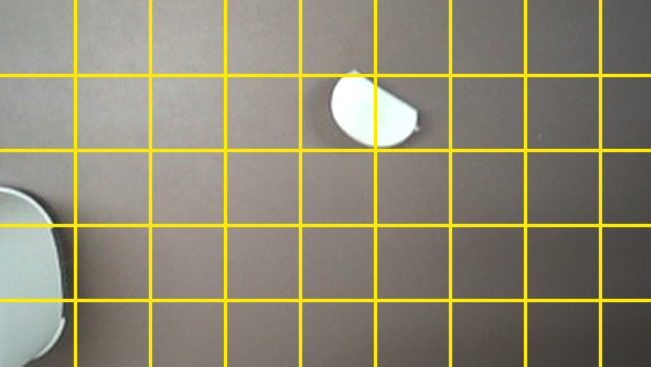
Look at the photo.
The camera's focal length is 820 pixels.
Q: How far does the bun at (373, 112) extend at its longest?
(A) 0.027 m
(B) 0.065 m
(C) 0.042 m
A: B
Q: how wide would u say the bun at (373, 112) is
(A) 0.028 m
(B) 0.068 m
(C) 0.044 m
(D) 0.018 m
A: C
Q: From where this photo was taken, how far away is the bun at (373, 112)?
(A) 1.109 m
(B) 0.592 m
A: B
